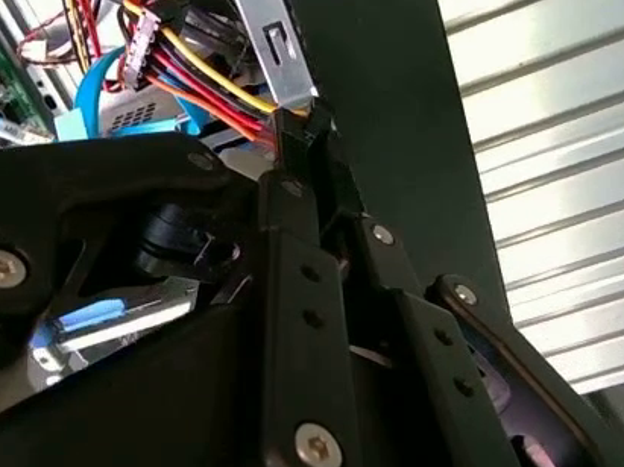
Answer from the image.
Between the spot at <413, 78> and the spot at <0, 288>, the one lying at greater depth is the spot at <413, 78>.
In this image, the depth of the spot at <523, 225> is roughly 42 centimeters.
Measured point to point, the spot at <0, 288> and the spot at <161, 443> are 3 centimeters apart.
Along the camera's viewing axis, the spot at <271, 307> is 8 centimeters out.
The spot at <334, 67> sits 16 centimeters from the camera.
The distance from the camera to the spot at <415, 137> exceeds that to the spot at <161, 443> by 11 centimeters.
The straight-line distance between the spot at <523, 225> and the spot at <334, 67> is 29 centimeters.
